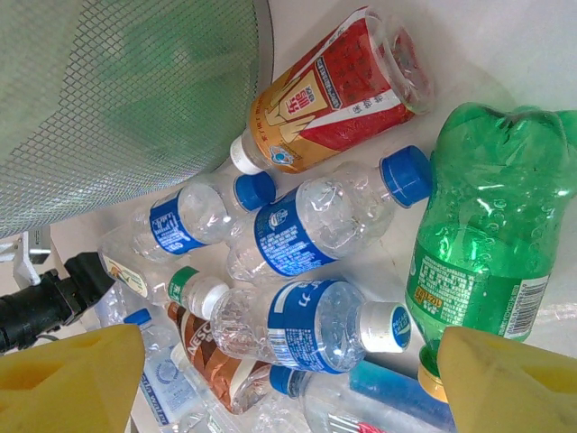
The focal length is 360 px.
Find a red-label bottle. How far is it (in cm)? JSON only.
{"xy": [334, 99], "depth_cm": 17.6}
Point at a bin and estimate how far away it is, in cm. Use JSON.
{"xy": [116, 99], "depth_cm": 17.9}
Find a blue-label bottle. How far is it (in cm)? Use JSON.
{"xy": [307, 326], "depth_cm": 22.6}
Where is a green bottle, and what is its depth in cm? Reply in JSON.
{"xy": [487, 217], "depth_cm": 14.9}
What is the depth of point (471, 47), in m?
0.183
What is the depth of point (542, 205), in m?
0.143
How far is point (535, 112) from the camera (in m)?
0.138
